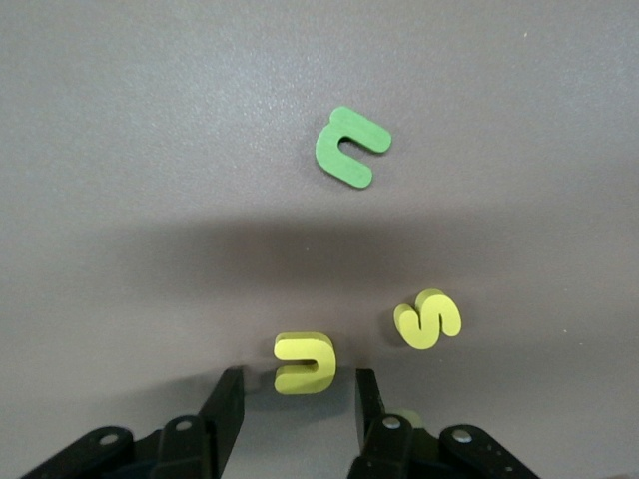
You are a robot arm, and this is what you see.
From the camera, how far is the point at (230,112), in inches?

5.5 inches

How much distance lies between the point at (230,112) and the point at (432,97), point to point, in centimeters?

7.6 centimeters

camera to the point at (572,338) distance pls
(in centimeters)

16.9 centimeters

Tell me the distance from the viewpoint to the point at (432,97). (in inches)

5.7 inches

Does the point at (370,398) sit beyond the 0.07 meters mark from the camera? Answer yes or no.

yes

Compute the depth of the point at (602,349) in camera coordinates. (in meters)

0.171 meters

